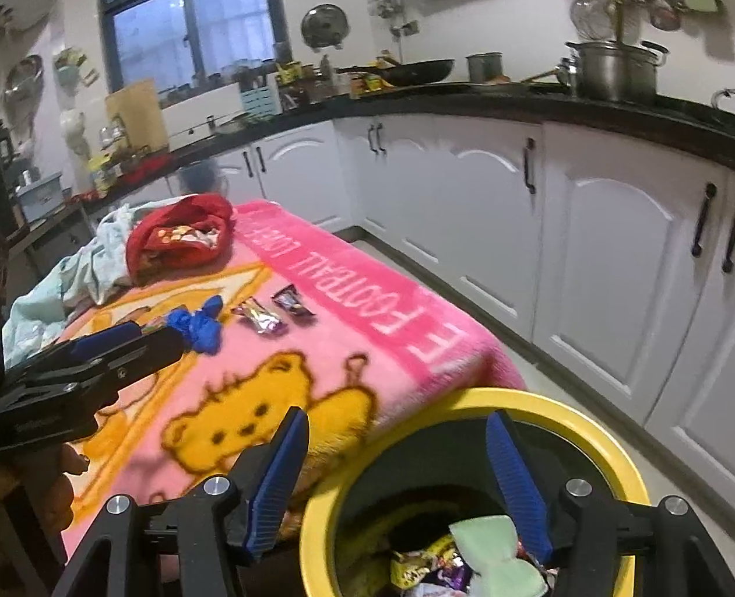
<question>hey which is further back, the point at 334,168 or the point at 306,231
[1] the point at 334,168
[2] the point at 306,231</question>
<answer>1</answer>
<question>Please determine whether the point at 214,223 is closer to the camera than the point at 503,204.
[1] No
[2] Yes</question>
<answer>2</answer>
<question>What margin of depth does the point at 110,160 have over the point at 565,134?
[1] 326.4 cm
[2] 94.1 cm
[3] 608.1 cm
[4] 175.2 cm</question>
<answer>2</answer>
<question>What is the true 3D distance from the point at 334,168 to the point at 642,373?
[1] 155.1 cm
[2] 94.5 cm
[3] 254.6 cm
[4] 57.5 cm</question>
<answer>1</answer>
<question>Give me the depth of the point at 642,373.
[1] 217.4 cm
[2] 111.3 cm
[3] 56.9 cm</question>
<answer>3</answer>
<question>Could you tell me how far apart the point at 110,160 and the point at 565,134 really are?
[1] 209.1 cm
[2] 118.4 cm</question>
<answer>1</answer>
